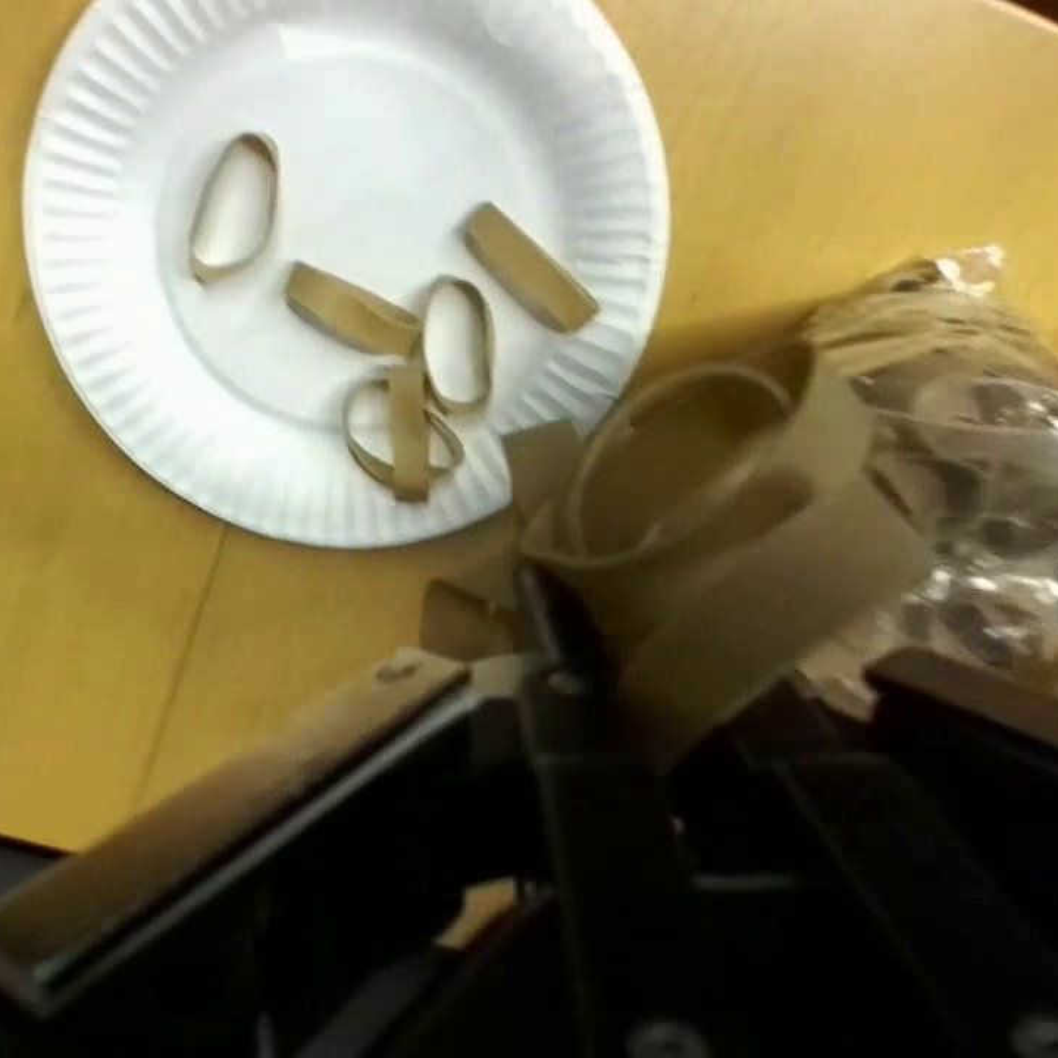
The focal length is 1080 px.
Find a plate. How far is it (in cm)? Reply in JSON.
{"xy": [435, 105], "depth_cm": 37.0}
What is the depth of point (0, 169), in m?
0.37
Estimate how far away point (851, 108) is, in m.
0.38
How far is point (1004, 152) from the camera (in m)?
0.39
